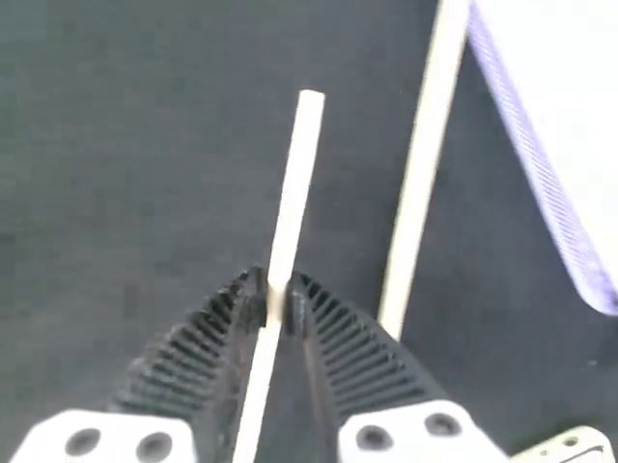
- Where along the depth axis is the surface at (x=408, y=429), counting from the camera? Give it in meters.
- Roughly 0.074 m from the viewpoint.
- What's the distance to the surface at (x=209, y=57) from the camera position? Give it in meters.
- 0.150 m from the camera.
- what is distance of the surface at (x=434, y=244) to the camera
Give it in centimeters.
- 17.0 cm or so.
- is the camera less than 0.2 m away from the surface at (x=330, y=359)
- yes
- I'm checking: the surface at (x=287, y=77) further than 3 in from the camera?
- yes
